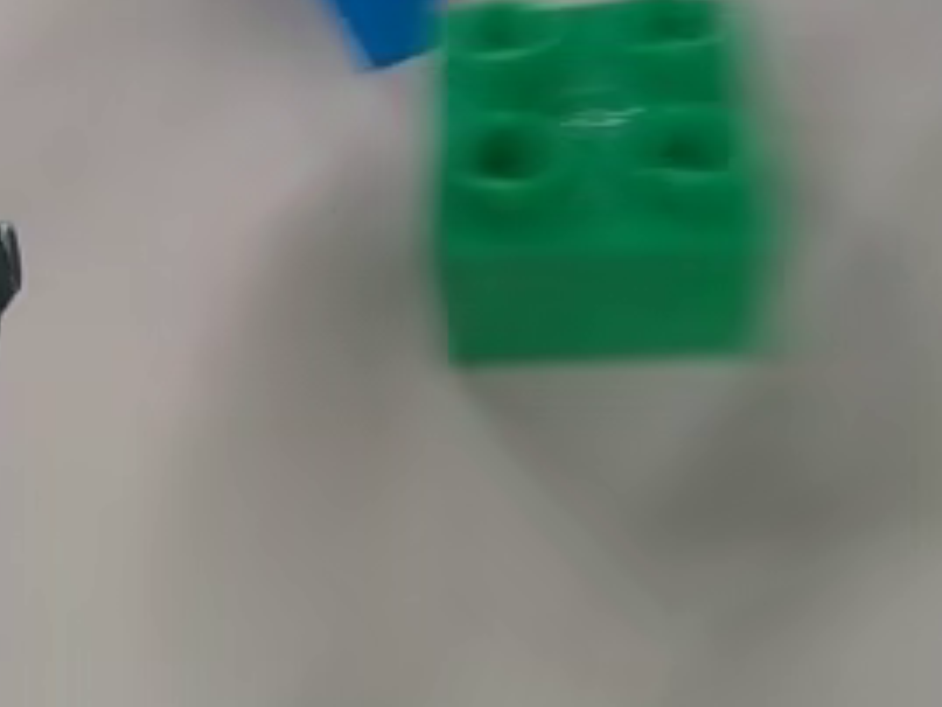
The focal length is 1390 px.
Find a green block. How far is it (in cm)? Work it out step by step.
Location: (604, 169)
Edge pixels: (596, 6), (603, 360)
Size in the image = √((603 − 596)² + (360 − 6)²) = 354 px
Real size ≈ 3.7 cm
Distance from the camera = focal length × real size / size in the image = 1390 × 3.7 / 354 = 14.5 cm
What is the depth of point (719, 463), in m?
0.13
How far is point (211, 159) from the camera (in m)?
0.17
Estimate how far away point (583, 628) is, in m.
0.12
